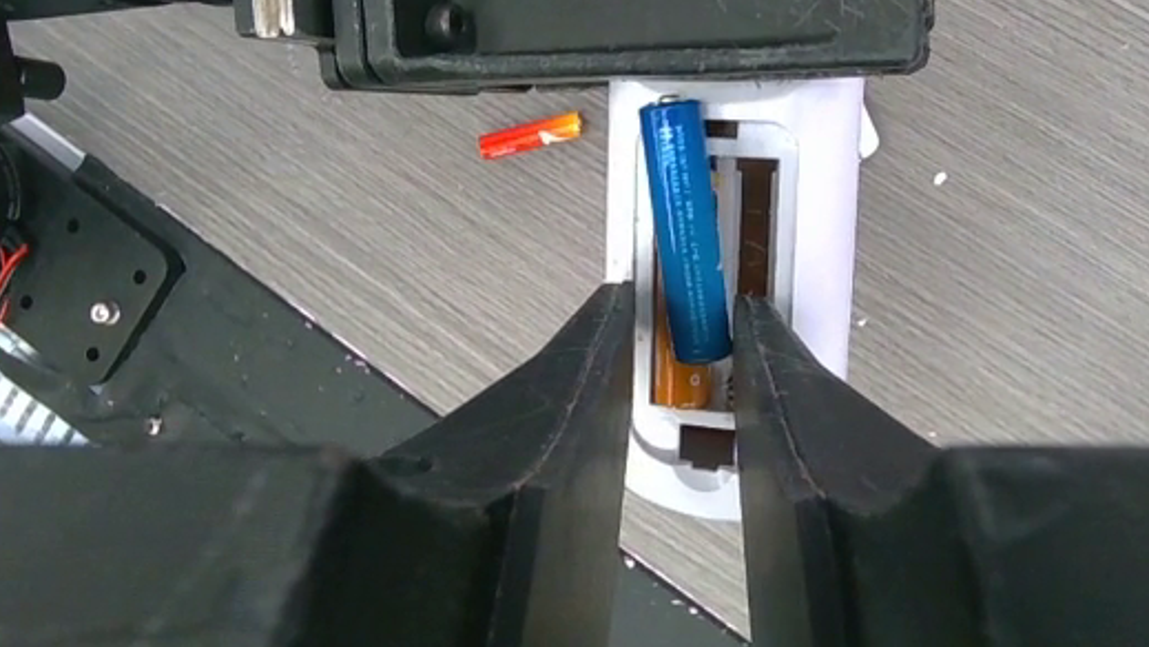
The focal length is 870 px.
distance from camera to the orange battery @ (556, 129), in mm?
341 millimeters.
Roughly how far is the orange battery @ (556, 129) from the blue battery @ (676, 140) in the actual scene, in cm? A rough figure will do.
21 centimeters.
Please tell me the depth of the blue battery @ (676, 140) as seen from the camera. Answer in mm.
142 millimeters.
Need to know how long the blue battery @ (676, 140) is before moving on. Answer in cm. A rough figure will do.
4 centimeters.
